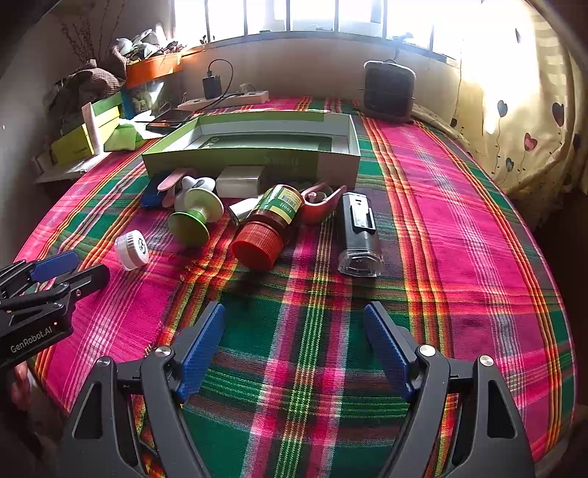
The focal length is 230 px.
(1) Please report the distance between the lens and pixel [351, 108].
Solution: That's 45.4 centimeters.
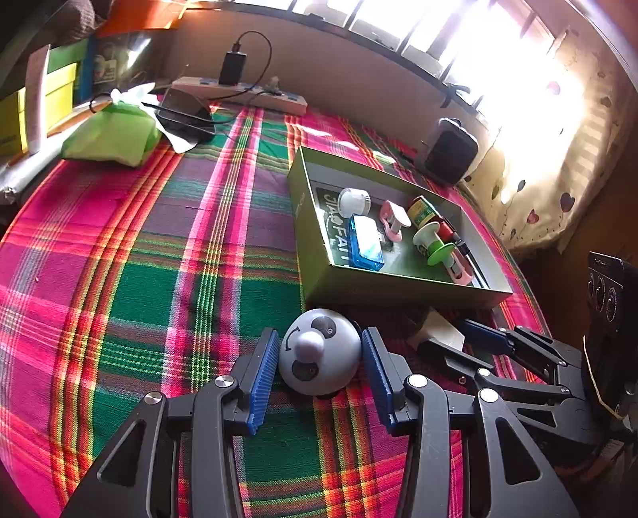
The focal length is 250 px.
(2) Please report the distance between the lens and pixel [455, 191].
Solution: That's 48.5 centimeters.
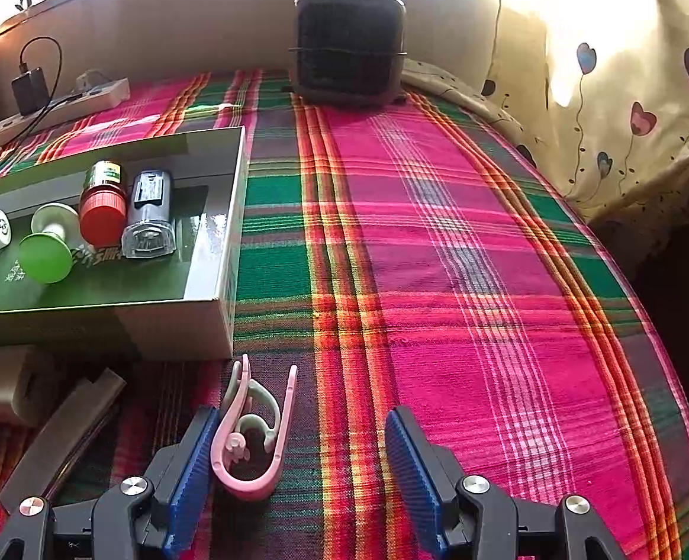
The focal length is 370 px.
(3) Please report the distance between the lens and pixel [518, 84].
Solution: That's 45.5 centimeters.
